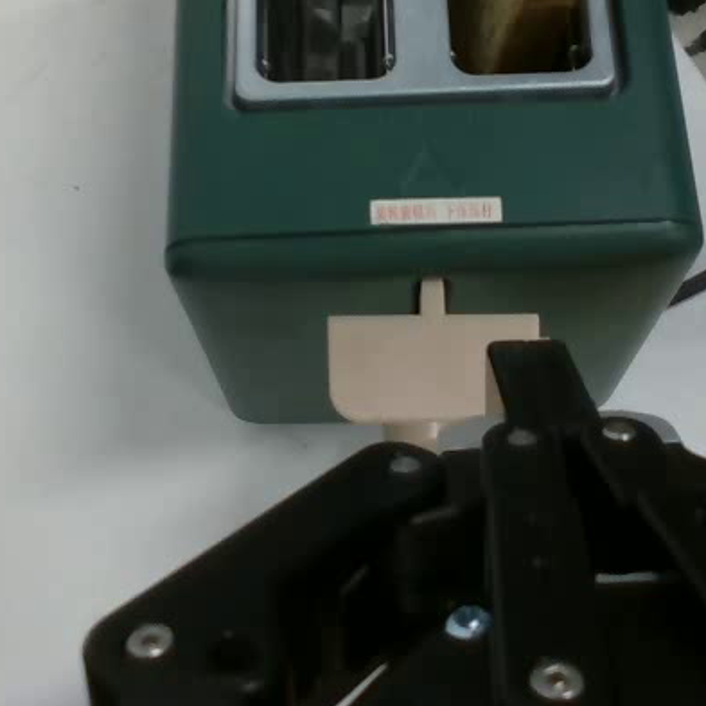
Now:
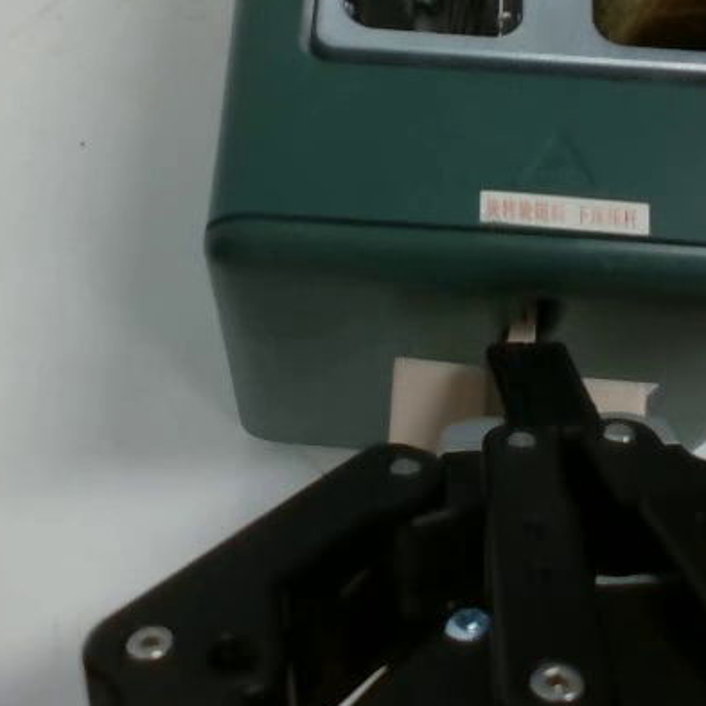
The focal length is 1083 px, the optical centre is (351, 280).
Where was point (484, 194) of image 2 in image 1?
[373, 203]
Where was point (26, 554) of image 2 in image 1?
[62, 540]
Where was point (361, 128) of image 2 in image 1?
[276, 161]
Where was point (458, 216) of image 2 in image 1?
[355, 223]
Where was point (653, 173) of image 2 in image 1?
[505, 172]
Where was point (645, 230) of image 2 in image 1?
[499, 218]
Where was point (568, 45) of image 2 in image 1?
[433, 79]
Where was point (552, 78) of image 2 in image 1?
[422, 106]
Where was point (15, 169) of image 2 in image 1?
[20, 216]
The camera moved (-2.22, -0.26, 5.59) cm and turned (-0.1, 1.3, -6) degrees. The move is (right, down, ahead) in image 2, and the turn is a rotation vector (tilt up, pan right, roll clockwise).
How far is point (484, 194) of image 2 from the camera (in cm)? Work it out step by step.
Same point in image 1: (373, 203)
Lens distortion: small
With the camera's turn undone = (373, 203) rotated by (0.1, -1.3, 6) degrees = (356, 203)
Disparity in x = 356 - 484 = -128 px
Pixels from centre = 356 - 351 = 5 px
Depth = (focal length * move right - pixels from centre * move ahead) / disparity = (1083 * (-2.22) - 5 * 5.59) / (-128) = (-2404.26 - 27.95) / (-128) = -2432.21 / (-128) = 19.0 cm
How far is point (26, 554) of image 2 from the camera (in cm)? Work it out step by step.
Same point in image 1: (62, 540)
Lens distortion: small
With the camera's turn undone = (62, 540) rotated by (0.1, -1.3, 6) degrees = (10, 507)
Disparity in y = 507 - 554 = -47 px
Pixels from centre = 507 - 280 = 227 px
Depth = (focal length * move down - pixels from centre * move ahead) / disparity = (1083 * (-0.26) - 227 * 5.59) / (-47) = (-281.58 - 1268.93) / (-47) = -1550.51 / (-47) = 33.0 cm
